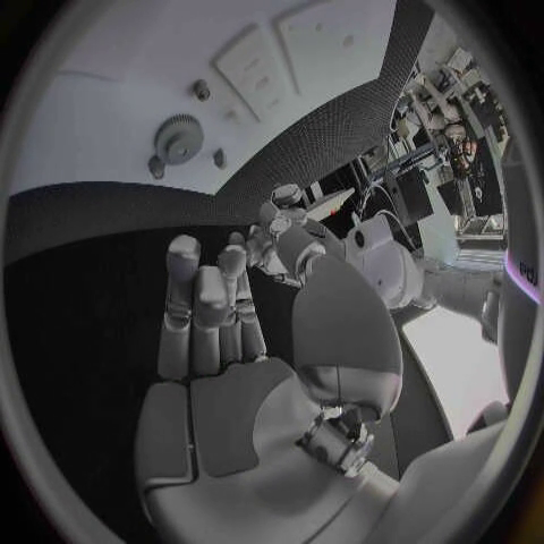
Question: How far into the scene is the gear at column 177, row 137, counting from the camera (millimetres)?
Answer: From where the picture was taken, the gear at column 177, row 137 is about 128 millimetres away.

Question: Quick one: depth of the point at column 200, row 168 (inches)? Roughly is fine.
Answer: In camera coordinates, the point at column 200, row 168 has a depth of 8 inches.

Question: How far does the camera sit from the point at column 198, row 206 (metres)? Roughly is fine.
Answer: In camera coordinates, the point at column 198, row 206 has a depth of 0.33 metres.

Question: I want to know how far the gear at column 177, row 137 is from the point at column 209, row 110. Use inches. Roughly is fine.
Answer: The direct distance between the gear at column 177, row 137 and the point at column 209, row 110 works out to 2 inches.

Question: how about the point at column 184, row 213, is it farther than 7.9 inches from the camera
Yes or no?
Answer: yes

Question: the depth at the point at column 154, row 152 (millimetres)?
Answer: The point at column 154, row 152 sits 135 millimetres from the camera.

